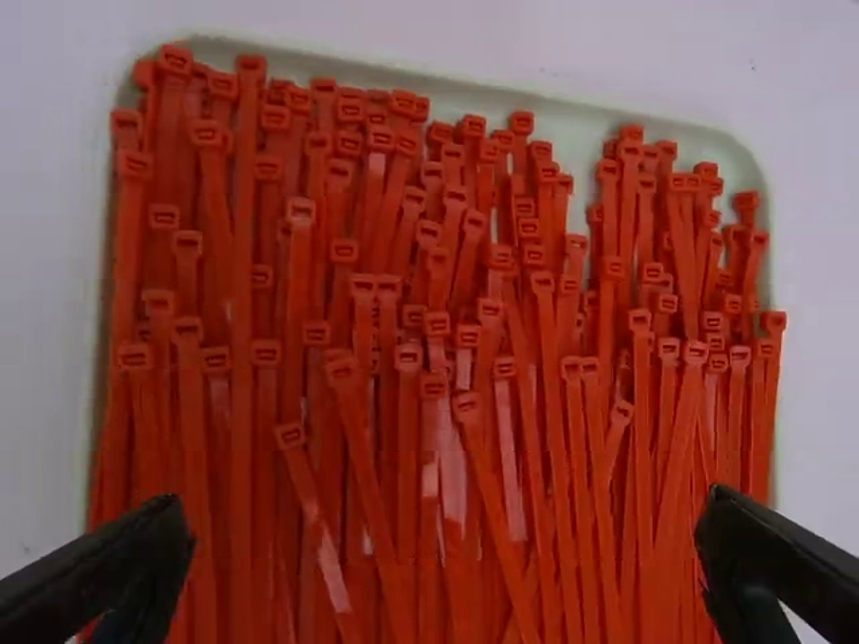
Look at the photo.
<question>In the approach direction, what's the distance between the fingertips and the pale flat tray at x=589, y=128? Roughly is fine. Spell it out.</question>
<answer>Seventeen centimetres</answer>
<question>What is the lateral distance, with direction, from the gripper tips to the pale flat tray at x=589, y=128? Roughly is fine. Spell it out.</question>
<answer>Right six centimetres</answer>
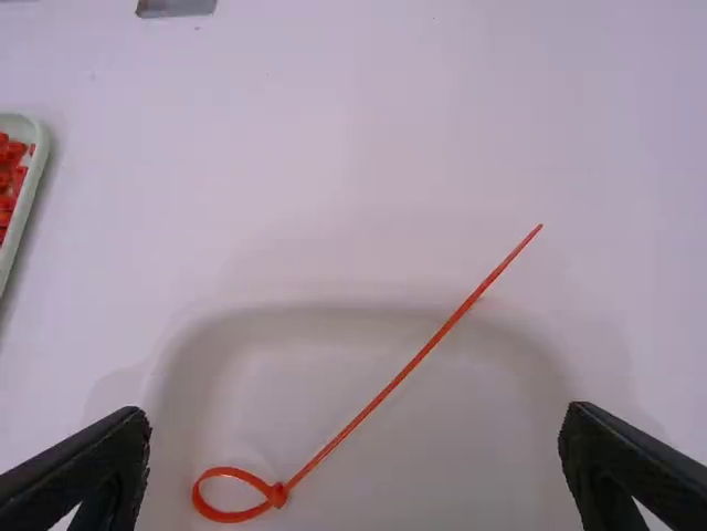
<question>In the approach direction, what's the distance between the fingertips and the white dish at x=16, y=194? Roughly is fine. Spell it out.</question>
<answer>Nineteen centimetres</answer>
<question>What is the lateral distance, with direction, from the gripper tips to the white dish at x=16, y=194? Roughly is fine. Spell it out.</question>
<answer>Left twenty-two centimetres</answer>
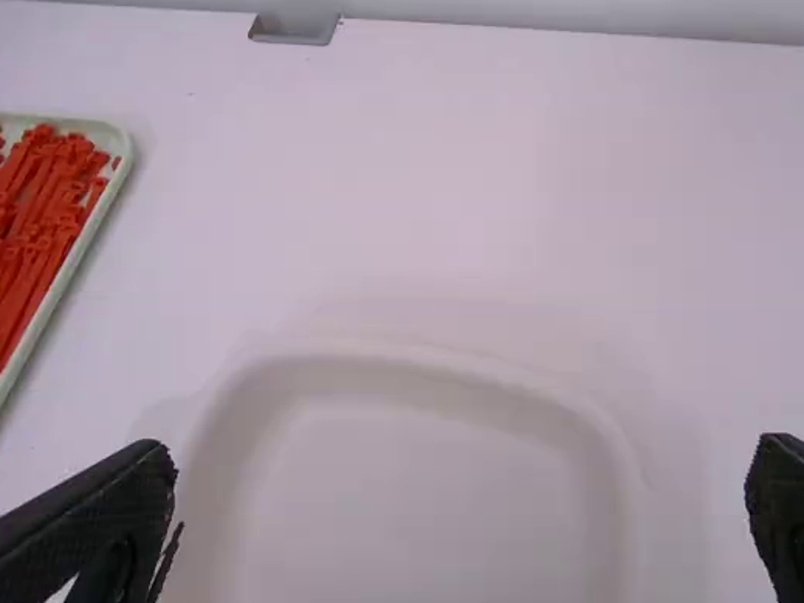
<question>In the approach direction, what's the distance between the fingertips and the tray at x=113, y=149? Roughly is fine. Spell it out.</question>
<answer>Thirty-one centimetres</answer>
<question>What is the lateral distance, with direction, from the gripper tips to the tray at x=113, y=149? Roughly is fine. Spell it out.</question>
<answer>Left twenty-three centimetres</answer>
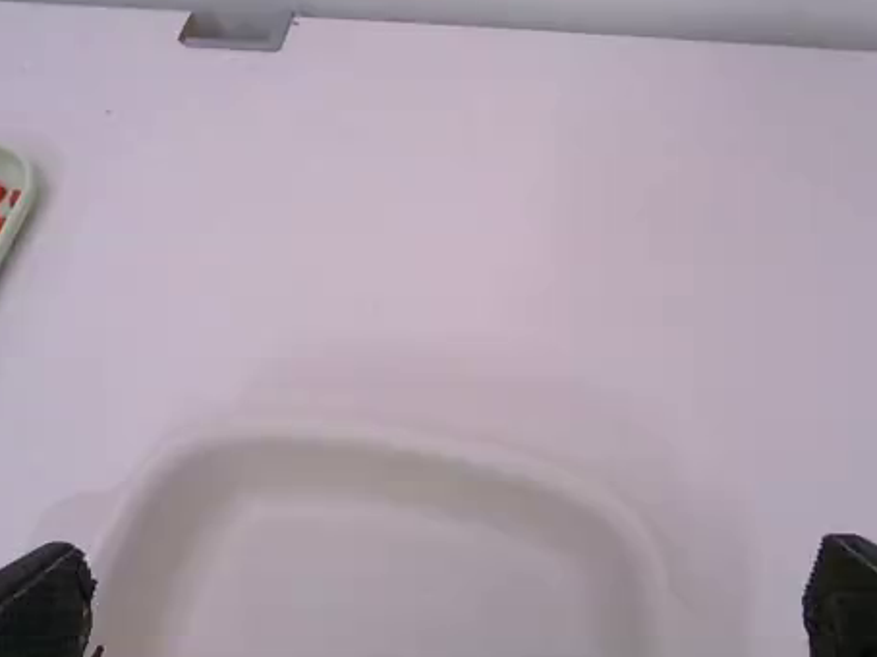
<question>In the approach direction, what's the distance between the fingertips and the white dish at x=391, y=607? Roughly is fine. Spell it out.</question>
<answer>Thirteen centimetres</answer>
<question>What is the lateral distance, with direction, from the gripper tips to the white dish at x=391, y=607? Roughly is fine. Spell it out.</question>
<answer>Left two centimetres</answer>
